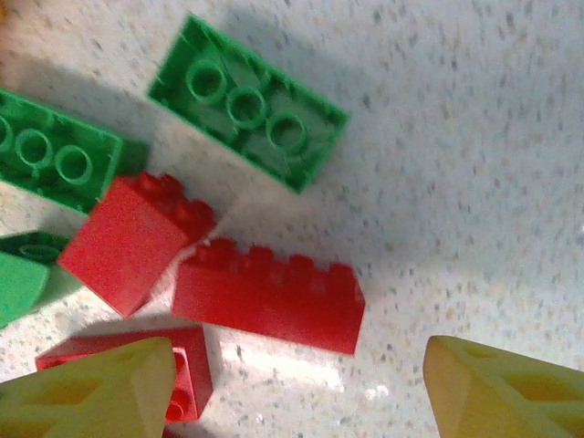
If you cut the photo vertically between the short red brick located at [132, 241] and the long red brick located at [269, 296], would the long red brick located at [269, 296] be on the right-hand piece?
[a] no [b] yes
[b] yes
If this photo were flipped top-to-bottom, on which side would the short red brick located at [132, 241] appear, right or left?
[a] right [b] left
[b] left
